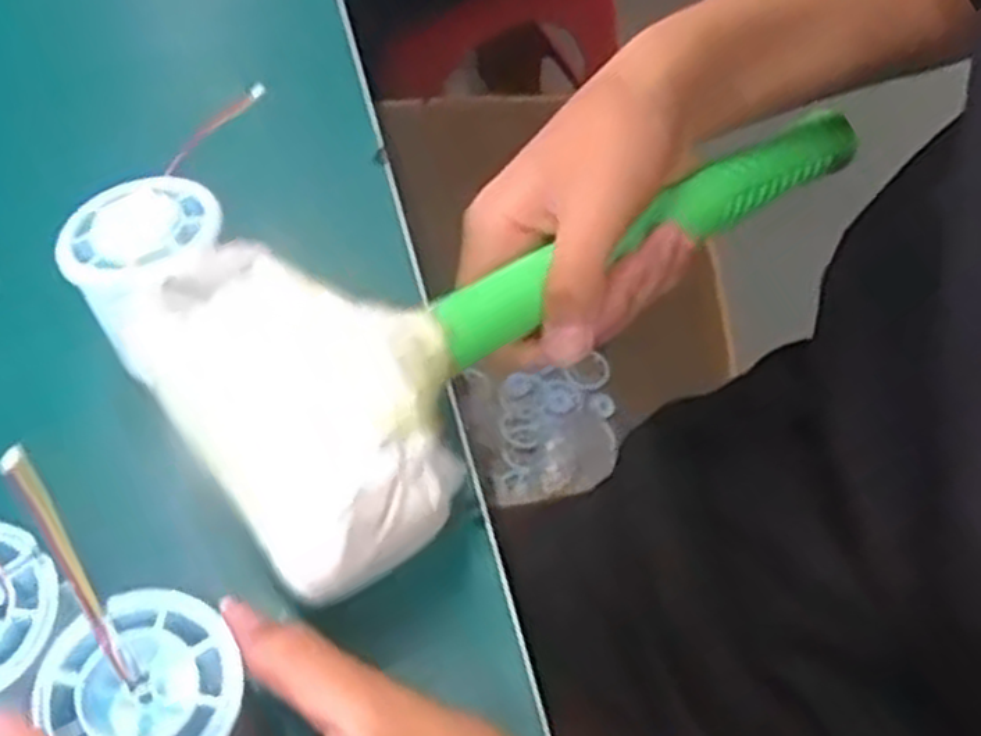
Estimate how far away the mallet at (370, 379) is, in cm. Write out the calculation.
Edge pixels: (247, 528), (841, 115)
Physical size ~ 27.1 cm
Size in pixels = sqrt((841 - 247)**2 + (528 - 115)**2) = 723 px
Focal length ~ 1030 px
Depth = focal length * physical size / size in pixels = 1030 * 27.1 / 723 = 38.6 cm
